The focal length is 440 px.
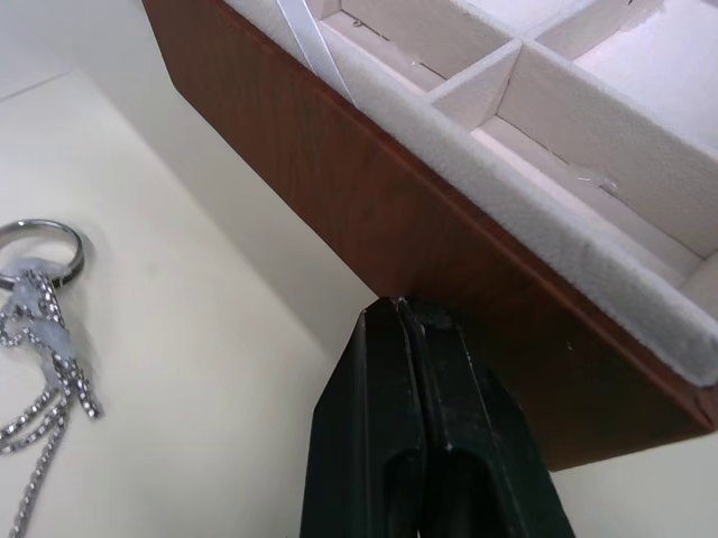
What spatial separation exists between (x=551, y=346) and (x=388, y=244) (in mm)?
39

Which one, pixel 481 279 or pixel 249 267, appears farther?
pixel 249 267

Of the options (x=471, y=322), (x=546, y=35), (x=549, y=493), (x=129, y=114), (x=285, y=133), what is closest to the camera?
(x=549, y=493)

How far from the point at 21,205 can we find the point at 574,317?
0.507 feet

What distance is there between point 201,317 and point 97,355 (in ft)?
0.088

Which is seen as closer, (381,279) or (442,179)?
(442,179)

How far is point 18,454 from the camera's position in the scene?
0.099 meters

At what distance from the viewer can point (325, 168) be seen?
0.100m

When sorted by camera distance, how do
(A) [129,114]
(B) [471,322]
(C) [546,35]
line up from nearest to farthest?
(B) [471,322] < (C) [546,35] < (A) [129,114]

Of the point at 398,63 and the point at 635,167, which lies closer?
the point at 635,167

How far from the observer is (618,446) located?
0.072 metres

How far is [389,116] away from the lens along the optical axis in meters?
0.077

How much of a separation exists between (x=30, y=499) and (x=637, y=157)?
17.2cm

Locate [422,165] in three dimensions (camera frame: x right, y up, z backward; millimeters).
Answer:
(11, 18, -76)

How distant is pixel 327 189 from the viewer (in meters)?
0.106

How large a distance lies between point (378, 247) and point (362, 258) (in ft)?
0.041

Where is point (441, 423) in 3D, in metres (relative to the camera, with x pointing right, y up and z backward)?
(0.011, -0.020, -0.058)

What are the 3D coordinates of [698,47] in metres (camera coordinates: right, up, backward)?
(0.133, 0.088, -0.173)

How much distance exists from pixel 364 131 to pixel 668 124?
0.282 feet

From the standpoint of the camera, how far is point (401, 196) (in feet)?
0.270

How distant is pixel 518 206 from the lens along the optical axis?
66mm

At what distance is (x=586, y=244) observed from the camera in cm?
6.2

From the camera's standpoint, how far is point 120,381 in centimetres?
10.8
